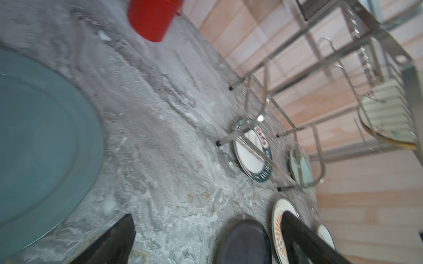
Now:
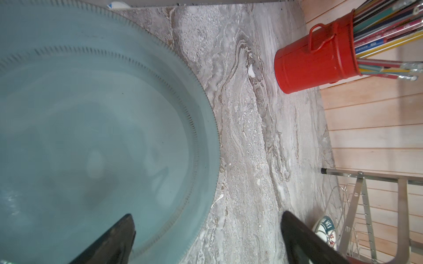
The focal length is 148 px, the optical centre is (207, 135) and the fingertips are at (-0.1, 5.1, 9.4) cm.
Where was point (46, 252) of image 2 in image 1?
out of view
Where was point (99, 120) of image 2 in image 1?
out of view
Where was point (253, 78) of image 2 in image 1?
[109, 41]
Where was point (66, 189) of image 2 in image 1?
out of view
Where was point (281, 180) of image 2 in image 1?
[187, 108]
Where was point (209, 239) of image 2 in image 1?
[128, 171]
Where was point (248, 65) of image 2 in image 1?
[96, 31]
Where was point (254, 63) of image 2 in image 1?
[104, 28]
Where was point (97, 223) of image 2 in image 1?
out of view
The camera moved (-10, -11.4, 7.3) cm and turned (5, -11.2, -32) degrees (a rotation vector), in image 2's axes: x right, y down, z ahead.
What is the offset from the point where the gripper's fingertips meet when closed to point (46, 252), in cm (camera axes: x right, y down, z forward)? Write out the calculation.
In image 1: out of view, so can't triangulate
Depth ≈ 10.7 cm
Right of the camera ≈ -11.7 cm
Down from the camera ≈ 7.9 cm
From the fingertips = (right, down, depth) − fingertips = (-11.7, 7.9, 10.7) − (-0.1, 5.1, 9.4) = (-11.6, 2.8, 1.3) cm
Between the fingers? no
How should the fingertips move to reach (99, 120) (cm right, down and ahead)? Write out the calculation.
In image 1: out of view, so can't triangulate
Depth ≈ 12.9 cm
Right of the camera = (x − centre x) × depth ÷ focal length = (99 − 207) × 12.9 ÷ 148 = -9.4 cm
Down from the camera = (y − centre y) × depth ÷ focal length = (120 − 135) × 12.9 ÷ 148 = -1.3 cm
From the fingertips = (right, down, depth) − fingertips = (-9.4, -1.3, 12.9) − (-0.1, 5.1, 9.4) = (-9.3, -6.4, 3.5) cm
Between the fingers? no
